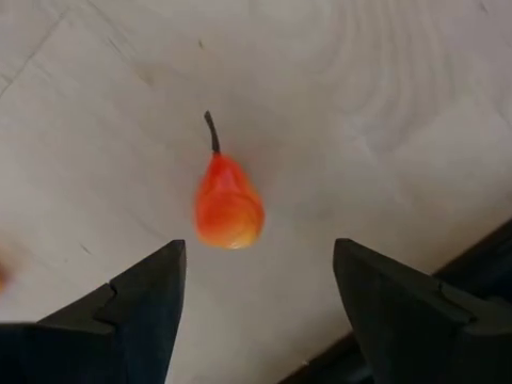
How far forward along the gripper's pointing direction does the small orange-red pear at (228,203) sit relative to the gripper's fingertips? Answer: 25 millimetres
